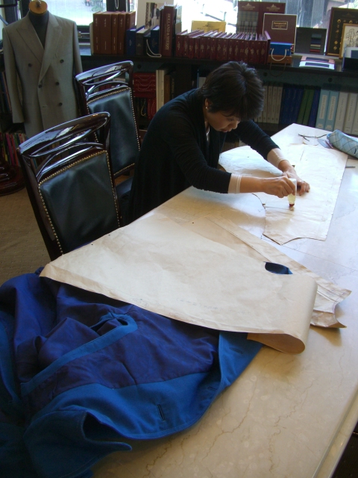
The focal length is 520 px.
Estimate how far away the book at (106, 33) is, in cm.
349.3
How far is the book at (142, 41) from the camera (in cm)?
350.7
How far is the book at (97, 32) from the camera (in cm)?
349.9
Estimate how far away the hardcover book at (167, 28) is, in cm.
344.5
